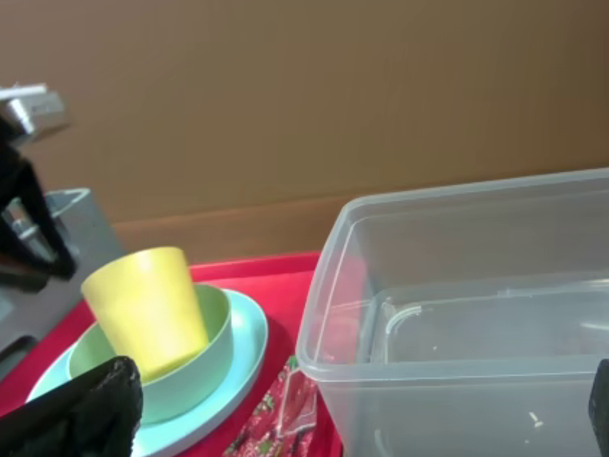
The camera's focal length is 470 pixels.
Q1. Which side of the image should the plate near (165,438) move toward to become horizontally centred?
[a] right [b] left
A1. [a]

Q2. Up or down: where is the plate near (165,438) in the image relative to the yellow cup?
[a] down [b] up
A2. [a]

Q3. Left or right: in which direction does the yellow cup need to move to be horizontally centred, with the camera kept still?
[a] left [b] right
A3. [b]

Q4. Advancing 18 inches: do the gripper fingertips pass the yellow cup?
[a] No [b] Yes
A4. [b]

